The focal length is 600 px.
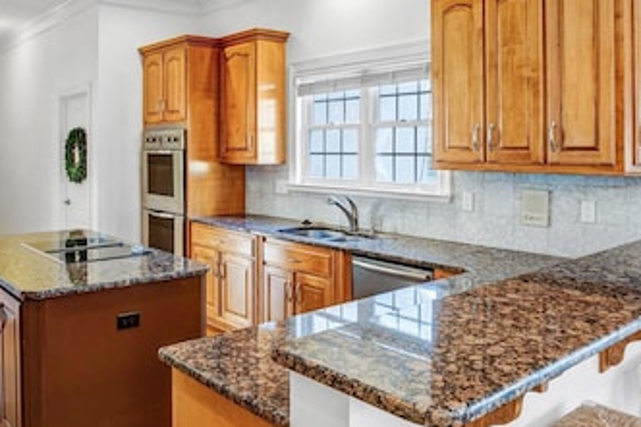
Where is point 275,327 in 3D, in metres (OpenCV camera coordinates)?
(-0.15, 0.34, 1.88)

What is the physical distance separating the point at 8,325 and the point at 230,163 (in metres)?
2.51

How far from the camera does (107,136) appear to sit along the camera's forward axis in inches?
196

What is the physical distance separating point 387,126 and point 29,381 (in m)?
2.63

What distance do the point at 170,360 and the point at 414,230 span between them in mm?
2538

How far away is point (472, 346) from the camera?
1296 mm

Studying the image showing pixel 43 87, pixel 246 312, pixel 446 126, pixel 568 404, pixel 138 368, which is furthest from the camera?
pixel 43 87

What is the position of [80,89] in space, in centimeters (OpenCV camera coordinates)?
(-222, -114, 524)

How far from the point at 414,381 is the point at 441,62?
2.45 meters

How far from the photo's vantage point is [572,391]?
1827 millimetres

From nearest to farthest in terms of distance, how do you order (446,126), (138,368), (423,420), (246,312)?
(423,420), (138,368), (446,126), (246,312)

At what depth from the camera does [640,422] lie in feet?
5.45

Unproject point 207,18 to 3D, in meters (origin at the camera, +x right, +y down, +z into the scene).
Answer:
(-1.06, -1.82, 5.36)

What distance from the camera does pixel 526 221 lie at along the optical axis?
3.34 metres

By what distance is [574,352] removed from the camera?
1302 mm

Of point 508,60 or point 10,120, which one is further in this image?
point 10,120

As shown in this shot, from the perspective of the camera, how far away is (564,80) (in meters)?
2.78

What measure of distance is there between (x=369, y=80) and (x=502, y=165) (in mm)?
1367

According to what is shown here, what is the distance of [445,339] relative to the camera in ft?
4.41

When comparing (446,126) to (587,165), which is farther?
(446,126)

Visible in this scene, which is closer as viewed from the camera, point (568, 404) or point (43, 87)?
point (568, 404)

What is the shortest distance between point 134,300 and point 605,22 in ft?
7.77

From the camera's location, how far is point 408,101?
156 inches
